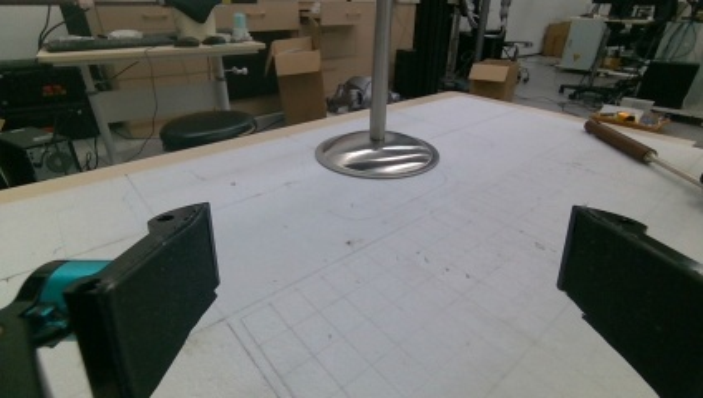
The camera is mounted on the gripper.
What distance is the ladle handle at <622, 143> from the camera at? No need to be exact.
roughly 46 cm
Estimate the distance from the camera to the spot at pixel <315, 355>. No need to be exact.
roughly 19 cm
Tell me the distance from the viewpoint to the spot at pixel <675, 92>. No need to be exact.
roughly 255 cm
